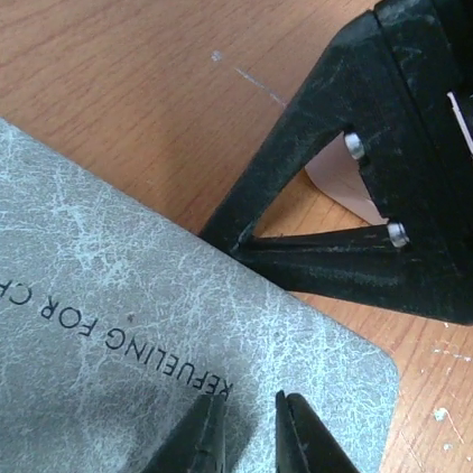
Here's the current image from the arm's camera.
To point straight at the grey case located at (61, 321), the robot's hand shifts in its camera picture up.
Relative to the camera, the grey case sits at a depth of 88 mm.
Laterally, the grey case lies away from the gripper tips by 38 mm to the left.
